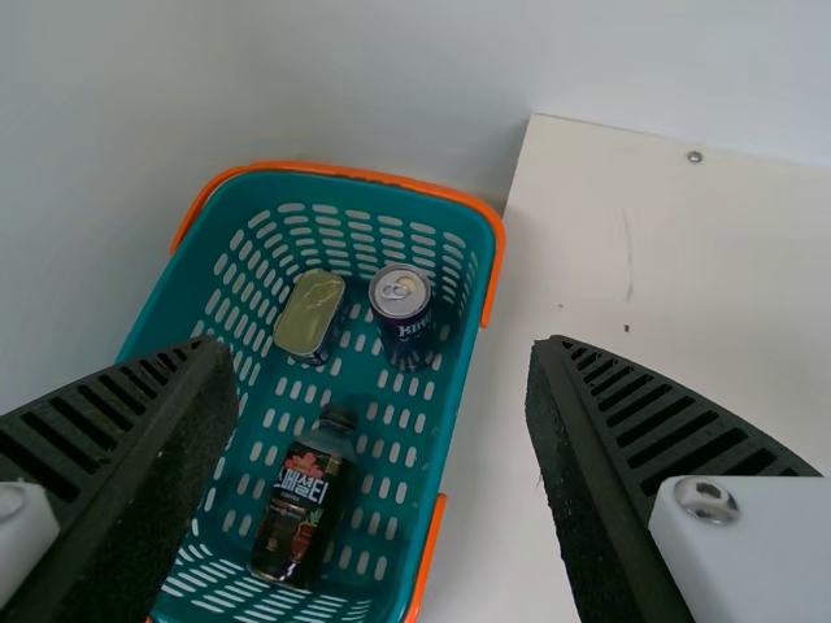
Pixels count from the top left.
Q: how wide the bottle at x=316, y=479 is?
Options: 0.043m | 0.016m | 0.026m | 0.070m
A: 0.070m
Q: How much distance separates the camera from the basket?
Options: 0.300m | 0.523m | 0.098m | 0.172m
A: 0.523m
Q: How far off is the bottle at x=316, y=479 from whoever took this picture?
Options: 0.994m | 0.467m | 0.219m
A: 0.467m
